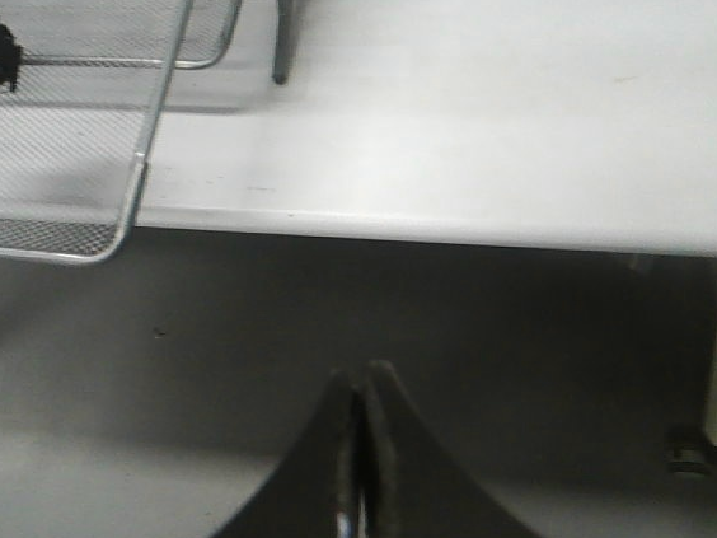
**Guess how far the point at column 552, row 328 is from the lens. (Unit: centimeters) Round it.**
113 cm.

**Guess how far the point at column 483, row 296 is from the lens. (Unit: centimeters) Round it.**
117 cm.

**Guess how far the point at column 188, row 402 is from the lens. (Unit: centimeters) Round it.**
115 cm.

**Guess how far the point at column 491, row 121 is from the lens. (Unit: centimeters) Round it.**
43 cm.

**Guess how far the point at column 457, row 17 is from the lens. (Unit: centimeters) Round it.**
47 cm.

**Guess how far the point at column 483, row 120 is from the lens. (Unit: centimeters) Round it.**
43 cm.

